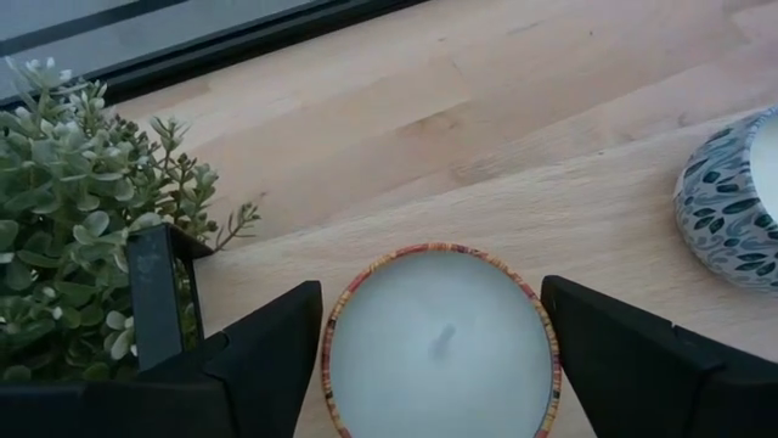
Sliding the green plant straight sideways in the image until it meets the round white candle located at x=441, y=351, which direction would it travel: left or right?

right

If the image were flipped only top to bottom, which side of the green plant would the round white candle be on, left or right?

right

